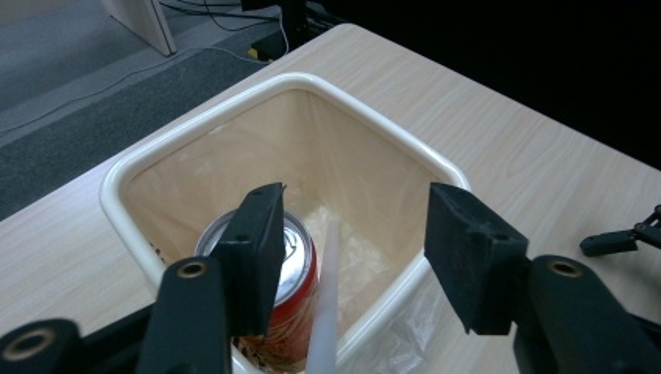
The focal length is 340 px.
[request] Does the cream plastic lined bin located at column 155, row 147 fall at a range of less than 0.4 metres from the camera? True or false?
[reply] True.
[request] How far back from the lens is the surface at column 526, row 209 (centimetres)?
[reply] 35.7 centimetres.
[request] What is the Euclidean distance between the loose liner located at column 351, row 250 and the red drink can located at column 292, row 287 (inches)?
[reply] 6.7 inches.
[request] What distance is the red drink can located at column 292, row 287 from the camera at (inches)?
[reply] 5.8 inches.
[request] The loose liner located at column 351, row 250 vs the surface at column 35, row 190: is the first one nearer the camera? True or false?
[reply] True.
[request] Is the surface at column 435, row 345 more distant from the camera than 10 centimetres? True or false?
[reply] True.
